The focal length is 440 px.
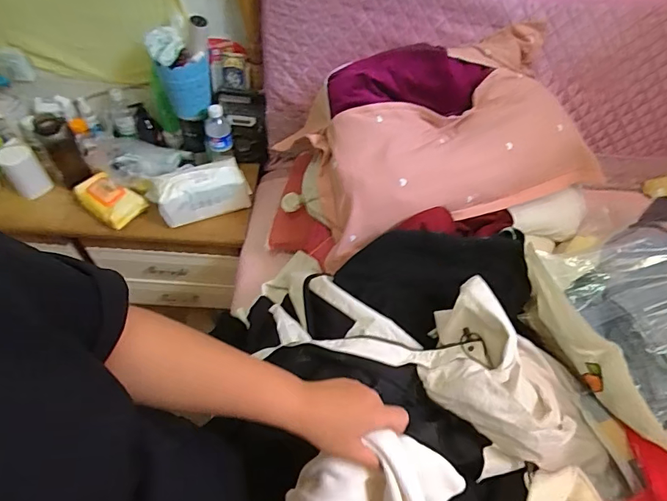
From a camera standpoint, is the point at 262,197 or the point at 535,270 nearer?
the point at 535,270

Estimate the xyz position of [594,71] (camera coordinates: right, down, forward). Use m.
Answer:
(0.611, -0.418, 1.023)

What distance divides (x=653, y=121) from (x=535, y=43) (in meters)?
0.388

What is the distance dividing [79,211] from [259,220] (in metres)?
0.505

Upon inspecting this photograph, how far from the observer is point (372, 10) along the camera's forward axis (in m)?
0.967

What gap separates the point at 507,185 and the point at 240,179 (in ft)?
2.093

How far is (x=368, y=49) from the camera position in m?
1.009

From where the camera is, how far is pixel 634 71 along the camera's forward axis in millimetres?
1017

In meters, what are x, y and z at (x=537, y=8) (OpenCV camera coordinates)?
(0.442, -0.524, 0.949)

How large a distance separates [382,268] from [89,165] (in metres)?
0.864

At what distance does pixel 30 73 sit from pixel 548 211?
1356 mm

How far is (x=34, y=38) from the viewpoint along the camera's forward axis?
1.114 m

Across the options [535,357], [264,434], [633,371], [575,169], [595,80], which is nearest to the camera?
[264,434]

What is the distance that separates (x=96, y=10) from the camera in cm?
104.0

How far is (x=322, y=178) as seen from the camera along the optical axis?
903mm

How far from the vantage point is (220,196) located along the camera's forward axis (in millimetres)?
1111

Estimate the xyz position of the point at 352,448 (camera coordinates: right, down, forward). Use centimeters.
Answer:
(1.8, 19.3, 42.6)

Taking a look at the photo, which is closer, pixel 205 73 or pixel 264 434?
pixel 264 434

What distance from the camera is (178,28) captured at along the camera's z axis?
40.72 inches

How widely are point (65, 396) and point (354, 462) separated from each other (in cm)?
28.4

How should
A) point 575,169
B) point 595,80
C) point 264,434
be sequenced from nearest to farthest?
point 264,434 → point 575,169 → point 595,80

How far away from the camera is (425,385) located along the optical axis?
0.650 m

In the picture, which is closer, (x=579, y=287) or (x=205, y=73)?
(x=579, y=287)
